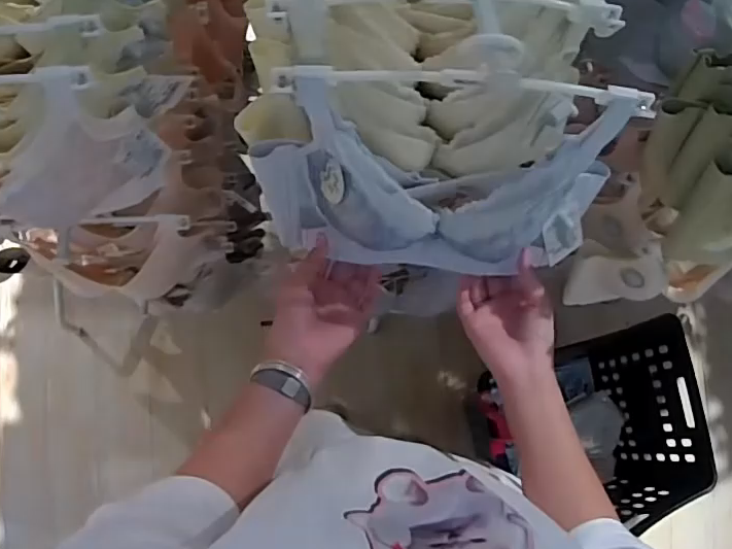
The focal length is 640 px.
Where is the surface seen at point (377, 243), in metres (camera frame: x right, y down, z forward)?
(0.010, -0.027, 0.556)

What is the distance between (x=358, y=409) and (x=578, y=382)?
1.744ft

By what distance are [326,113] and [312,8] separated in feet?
0.254

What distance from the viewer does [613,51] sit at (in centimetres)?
65.7

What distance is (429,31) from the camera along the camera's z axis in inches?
21.36

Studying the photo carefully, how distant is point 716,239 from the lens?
0.577m

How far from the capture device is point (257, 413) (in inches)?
21.14

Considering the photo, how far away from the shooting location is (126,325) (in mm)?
1528

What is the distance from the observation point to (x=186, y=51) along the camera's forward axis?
86.7 centimetres

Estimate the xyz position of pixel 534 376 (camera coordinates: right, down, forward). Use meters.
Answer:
(0.156, 0.095, 0.566)

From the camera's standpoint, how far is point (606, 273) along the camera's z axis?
0.845 meters

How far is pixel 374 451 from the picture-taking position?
0.483m

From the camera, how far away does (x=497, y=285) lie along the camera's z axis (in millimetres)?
645

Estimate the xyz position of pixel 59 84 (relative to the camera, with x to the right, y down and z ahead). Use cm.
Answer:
(-21.9, -13.5, 40.2)

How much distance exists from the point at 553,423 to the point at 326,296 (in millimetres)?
245

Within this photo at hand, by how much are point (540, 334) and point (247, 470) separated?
0.958ft

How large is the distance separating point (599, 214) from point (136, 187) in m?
0.628
